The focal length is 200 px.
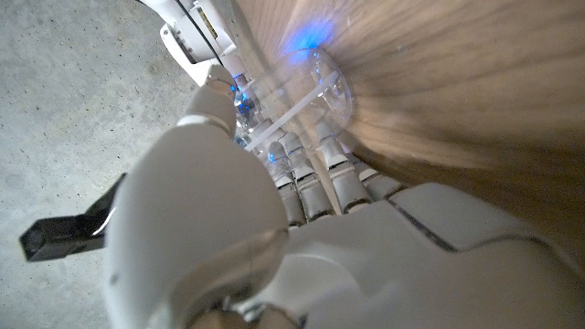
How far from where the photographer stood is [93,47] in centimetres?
60.2

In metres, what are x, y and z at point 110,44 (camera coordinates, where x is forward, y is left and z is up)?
(0.608, 0.531, 0.345)

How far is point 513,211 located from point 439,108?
0.042m

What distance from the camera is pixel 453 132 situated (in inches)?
2.94

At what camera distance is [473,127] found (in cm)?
6.7

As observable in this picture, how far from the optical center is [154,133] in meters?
0.687

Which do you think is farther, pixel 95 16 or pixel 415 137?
pixel 95 16

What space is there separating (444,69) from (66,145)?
963 mm

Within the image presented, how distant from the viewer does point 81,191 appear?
2.276ft

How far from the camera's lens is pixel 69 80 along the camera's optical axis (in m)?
0.612

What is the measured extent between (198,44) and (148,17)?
517 mm

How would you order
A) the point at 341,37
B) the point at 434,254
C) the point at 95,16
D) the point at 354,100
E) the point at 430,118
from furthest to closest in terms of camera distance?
1. the point at 95,16
2. the point at 354,100
3. the point at 341,37
4. the point at 430,118
5. the point at 434,254

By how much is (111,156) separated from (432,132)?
2.902ft

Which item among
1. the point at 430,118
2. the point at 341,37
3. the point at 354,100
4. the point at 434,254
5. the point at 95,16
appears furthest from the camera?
the point at 95,16

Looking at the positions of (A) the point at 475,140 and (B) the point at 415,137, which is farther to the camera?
(B) the point at 415,137

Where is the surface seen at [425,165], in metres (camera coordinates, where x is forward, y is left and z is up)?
(0.101, -0.069, 0.002)

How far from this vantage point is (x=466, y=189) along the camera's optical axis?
0.085 m

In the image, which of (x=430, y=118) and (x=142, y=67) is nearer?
(x=430, y=118)

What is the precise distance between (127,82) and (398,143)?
808 mm

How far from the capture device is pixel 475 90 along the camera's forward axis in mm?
59

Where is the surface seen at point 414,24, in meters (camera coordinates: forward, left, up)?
(0.066, -0.041, 0.043)

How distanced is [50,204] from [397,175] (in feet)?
3.405

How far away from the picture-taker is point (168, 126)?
0.689 m
